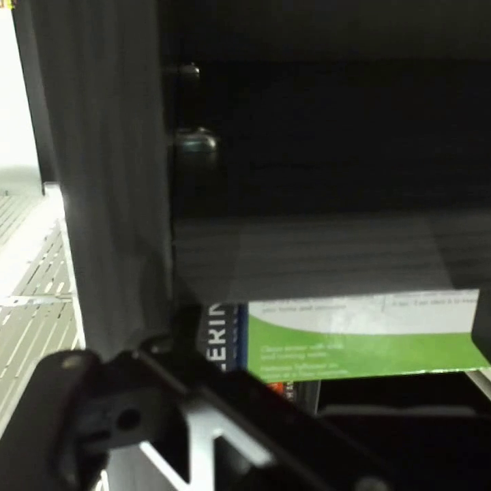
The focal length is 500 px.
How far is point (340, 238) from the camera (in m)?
0.14
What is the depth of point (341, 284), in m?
0.14
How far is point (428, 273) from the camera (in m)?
0.14
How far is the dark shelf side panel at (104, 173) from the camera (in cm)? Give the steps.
Real size: about 2.5 cm
Edge pixels: (58, 179), (167, 165)
Apparent size = sqrt((167 - 58)^2 + (179 - 165)^2) = 110 px
Distance from the camera = focal length * real size / apparent size = 500 * 2.5 / 110 = 11.4 cm
